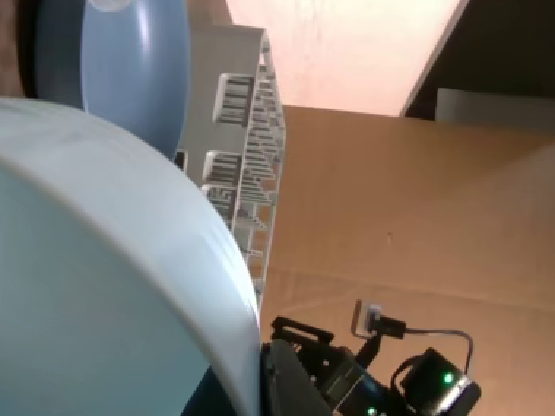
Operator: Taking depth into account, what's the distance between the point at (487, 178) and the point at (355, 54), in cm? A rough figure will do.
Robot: approx. 48 cm
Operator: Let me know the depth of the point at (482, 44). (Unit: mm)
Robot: approx. 911 mm
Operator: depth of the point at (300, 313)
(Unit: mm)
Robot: approx. 1129 mm
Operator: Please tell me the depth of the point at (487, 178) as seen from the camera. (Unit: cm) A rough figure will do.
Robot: approx. 114 cm
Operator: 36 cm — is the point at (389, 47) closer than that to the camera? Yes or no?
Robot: no
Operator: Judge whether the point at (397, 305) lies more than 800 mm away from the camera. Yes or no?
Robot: yes
